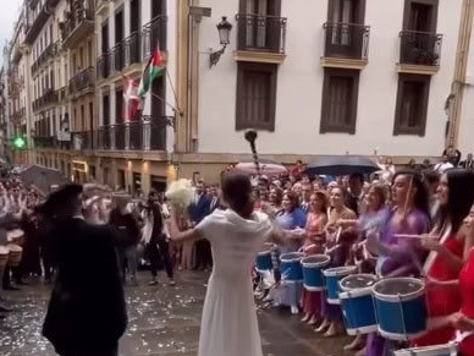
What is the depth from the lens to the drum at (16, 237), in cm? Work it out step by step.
Edges: (18, 228), (18, 245)
Physical size across the view ≈ 26.5 cm
Size in pixels = 245 − 228 = 17 px
Focal length ≈ 470 px
Depth = focal length × physical size / size in pixels = 470 × 26.5 / 17 = 732.6 cm
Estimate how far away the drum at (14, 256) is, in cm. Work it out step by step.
Edges: (14, 243), (15, 266)
Physical size across the view ≈ 34.6 cm
Size in pixels = √((15 − 14)² + (266 − 243)²) = 23 px
Depth = focal length × physical size / size in pixels = 470 × 34.6 / 23 = 707.0 cm
